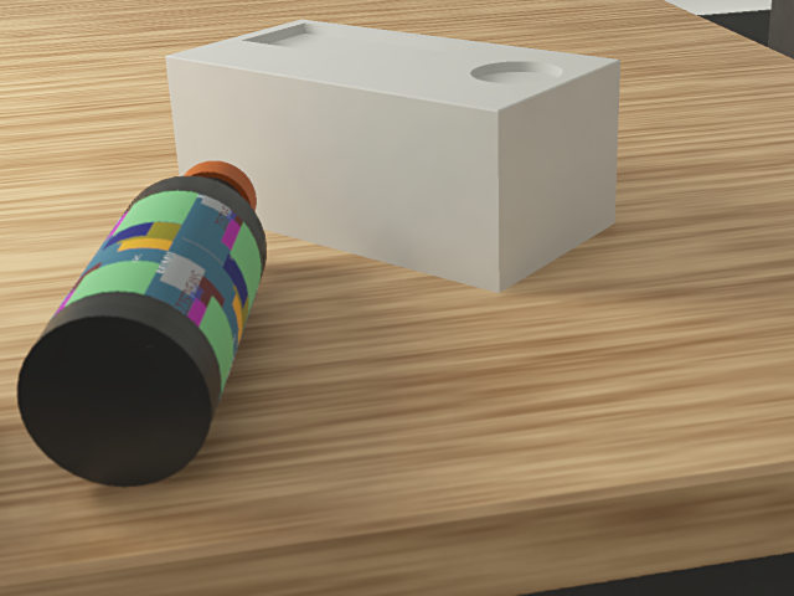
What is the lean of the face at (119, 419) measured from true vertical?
About 0 degrees.
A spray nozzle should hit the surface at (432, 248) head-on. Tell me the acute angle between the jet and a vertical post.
About 90 degrees.
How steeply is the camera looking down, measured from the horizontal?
About 24 degrees.
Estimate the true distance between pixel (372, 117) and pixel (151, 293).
About 0.15 m.
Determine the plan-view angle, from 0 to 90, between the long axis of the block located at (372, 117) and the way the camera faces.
About 50 degrees.
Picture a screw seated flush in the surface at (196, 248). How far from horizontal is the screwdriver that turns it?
About 56 degrees.
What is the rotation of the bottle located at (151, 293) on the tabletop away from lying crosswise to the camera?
About 88 degrees.
